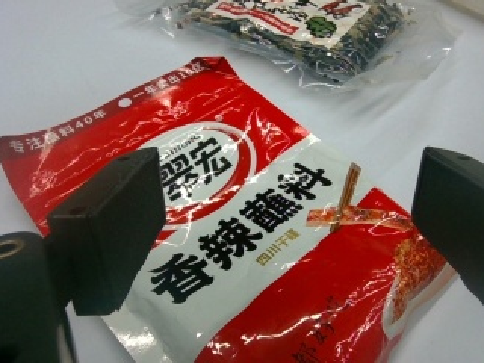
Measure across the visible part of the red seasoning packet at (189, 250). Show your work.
Real size ≈ 15.2 cm
Opposite edges: (106, 319), (323, 142)
Size in pixels = √((323 − 106)² + (319 − 142)²) = 280 px
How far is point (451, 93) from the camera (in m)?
0.255
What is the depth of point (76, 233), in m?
0.067
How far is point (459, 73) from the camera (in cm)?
27.1
